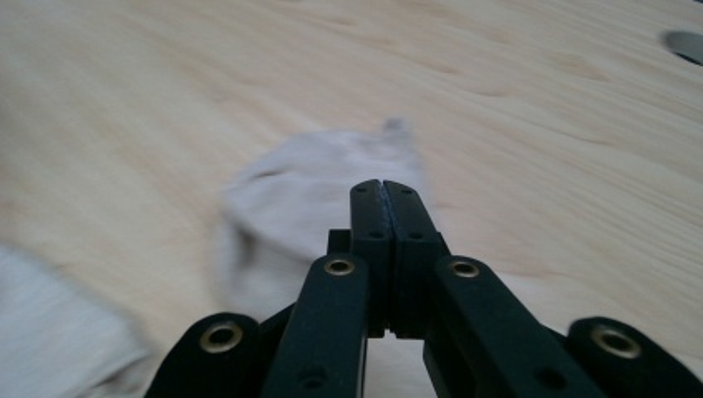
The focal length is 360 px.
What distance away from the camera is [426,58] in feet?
0.78

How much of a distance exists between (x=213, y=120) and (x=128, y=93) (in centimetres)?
5.5

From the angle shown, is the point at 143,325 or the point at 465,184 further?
the point at 465,184

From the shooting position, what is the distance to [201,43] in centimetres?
23.3

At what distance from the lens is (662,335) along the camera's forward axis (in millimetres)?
138

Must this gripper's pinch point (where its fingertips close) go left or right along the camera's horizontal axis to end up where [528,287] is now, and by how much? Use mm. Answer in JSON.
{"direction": "right", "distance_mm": 64}

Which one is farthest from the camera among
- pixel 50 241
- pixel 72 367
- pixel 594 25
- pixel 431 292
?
pixel 594 25

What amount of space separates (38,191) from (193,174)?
0.07 meters

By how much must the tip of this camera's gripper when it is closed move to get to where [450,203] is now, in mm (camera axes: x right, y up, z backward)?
(38, 4, -57)

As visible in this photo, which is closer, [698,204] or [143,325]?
[143,325]

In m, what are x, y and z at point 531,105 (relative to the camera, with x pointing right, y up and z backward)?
(0.108, 0.056, -0.215)

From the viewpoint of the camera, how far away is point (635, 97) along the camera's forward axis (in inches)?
8.89

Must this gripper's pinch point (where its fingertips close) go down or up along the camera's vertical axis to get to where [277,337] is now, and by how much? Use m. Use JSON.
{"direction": "down", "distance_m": 0.019}

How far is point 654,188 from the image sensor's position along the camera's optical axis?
182mm

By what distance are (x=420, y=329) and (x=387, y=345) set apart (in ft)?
0.19

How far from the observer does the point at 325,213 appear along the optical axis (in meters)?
0.16

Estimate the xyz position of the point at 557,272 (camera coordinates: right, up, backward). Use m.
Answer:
(0.087, -0.031, -0.151)

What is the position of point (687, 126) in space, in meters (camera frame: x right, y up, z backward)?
(0.199, 0.042, -0.212)

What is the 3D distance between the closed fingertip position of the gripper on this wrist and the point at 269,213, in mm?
65

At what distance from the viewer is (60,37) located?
0.23 meters

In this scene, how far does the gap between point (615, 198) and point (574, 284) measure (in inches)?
2.35

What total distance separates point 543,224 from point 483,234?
3.0 centimetres

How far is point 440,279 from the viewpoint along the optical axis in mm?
69

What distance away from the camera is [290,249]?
0.15m

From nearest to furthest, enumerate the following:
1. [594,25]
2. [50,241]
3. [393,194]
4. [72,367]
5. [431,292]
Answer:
[431,292] → [393,194] → [72,367] → [50,241] → [594,25]

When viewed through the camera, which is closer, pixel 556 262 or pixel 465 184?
pixel 556 262

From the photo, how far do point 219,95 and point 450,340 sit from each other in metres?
0.19
